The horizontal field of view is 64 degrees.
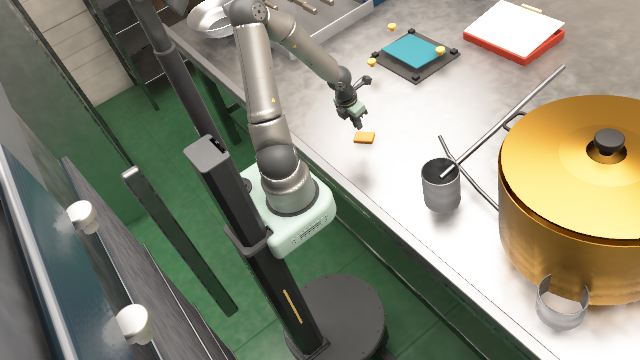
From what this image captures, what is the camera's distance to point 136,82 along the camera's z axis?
3.973 meters

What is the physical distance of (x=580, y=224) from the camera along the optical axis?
1.070 meters

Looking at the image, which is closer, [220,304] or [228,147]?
[220,304]

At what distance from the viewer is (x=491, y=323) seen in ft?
4.138

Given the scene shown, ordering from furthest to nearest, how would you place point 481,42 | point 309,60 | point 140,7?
point 481,42, point 309,60, point 140,7

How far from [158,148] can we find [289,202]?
2.236 meters

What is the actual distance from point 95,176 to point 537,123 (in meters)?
2.252

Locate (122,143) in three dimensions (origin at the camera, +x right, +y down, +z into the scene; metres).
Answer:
(-1.371, -0.253, 3.548)

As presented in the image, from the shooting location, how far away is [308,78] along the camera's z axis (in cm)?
212.0

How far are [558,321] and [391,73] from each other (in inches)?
45.33

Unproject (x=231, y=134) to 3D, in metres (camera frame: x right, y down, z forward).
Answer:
(-0.552, -0.284, 3.190)

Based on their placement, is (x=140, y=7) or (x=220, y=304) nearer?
(x=140, y=7)

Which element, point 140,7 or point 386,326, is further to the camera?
point 386,326

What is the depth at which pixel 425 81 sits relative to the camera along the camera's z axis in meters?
1.940

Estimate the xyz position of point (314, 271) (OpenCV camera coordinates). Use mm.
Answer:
(-27, 448, 2502)

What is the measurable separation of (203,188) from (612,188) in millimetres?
2375

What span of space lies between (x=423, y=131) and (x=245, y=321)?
1266mm

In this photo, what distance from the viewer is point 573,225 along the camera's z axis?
1.073 meters

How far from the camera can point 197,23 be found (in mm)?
2573

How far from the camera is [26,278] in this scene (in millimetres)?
358

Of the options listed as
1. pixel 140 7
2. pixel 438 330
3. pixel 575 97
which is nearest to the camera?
pixel 140 7

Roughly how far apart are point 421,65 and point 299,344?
1142mm

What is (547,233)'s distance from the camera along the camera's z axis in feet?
3.669
